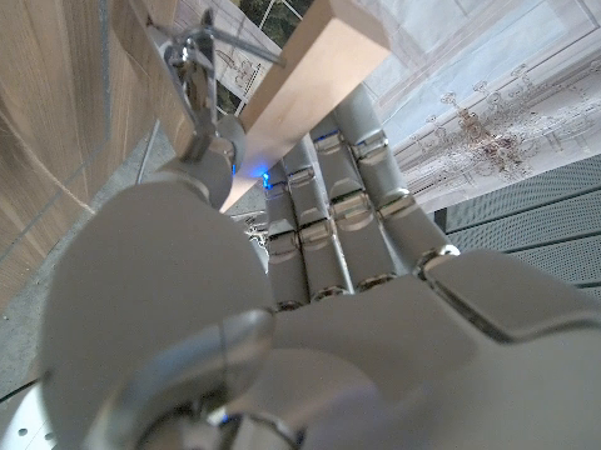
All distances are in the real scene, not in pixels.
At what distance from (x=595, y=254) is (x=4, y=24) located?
1.646 m

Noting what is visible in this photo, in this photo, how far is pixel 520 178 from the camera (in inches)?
26.90

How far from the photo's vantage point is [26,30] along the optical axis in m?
0.286

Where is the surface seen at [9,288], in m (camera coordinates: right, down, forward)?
(-0.661, 0.132, 0.575)

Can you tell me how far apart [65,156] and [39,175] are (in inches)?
2.55

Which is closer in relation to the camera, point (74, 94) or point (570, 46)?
point (74, 94)

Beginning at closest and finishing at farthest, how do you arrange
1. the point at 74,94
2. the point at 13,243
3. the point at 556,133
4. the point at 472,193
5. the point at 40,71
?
the point at 40,71 < the point at 74,94 < the point at 13,243 < the point at 556,133 < the point at 472,193

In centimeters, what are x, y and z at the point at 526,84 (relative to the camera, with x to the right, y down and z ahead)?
(40.6, -23.4, 55.0)

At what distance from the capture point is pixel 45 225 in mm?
585

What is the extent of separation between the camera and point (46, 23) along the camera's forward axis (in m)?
0.306

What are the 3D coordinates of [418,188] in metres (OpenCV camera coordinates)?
(0.325, -0.093, 0.813)

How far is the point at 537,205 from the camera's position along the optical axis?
4.413ft

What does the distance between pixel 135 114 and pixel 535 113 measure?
914 mm

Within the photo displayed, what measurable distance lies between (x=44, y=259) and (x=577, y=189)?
1924 millimetres

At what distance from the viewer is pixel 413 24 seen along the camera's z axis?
1.720 feet

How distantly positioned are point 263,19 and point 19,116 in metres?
0.469

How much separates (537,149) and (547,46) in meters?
0.203

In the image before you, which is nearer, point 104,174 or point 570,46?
point 570,46

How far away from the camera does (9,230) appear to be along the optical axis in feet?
1.500

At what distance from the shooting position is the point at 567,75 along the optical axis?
0.519m

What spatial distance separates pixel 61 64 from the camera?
1.195 feet

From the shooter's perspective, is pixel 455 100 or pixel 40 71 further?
pixel 455 100

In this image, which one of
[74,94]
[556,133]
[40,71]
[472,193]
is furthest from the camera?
[472,193]
